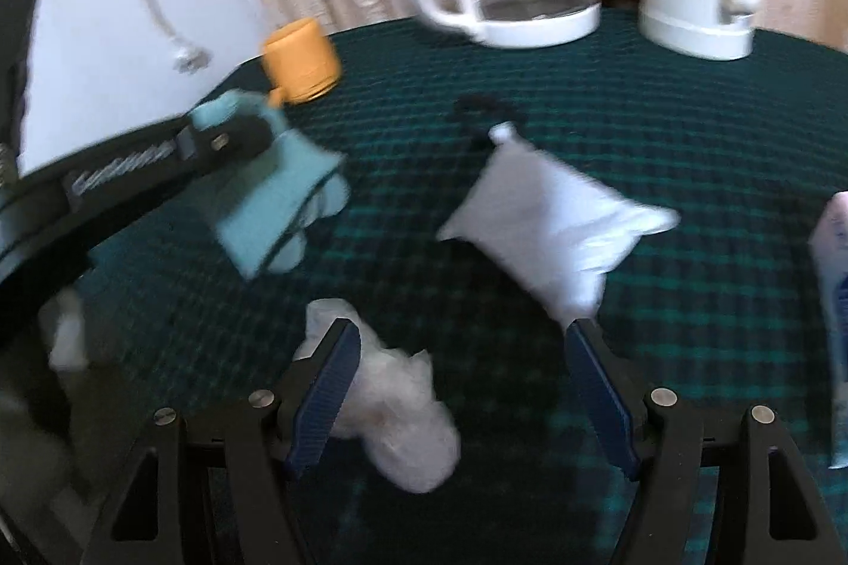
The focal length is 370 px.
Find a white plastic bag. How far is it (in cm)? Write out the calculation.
Location: (546, 223)
Edges: (524, 288), (585, 175)
Apparent size = √((585 - 524)² + (288 - 175)²) = 128 px
Actual size ≈ 5.6 cm
Distance from the camera = focal length · actual size / apparent size = 370 · 5.6 / 128 = 16.2 cm
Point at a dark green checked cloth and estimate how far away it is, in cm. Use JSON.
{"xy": [749, 145], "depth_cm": 19.2}
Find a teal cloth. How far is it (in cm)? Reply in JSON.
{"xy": [258, 207], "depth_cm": 14.7}
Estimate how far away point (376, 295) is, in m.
0.186
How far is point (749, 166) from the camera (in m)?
0.181
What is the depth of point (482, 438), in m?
0.130
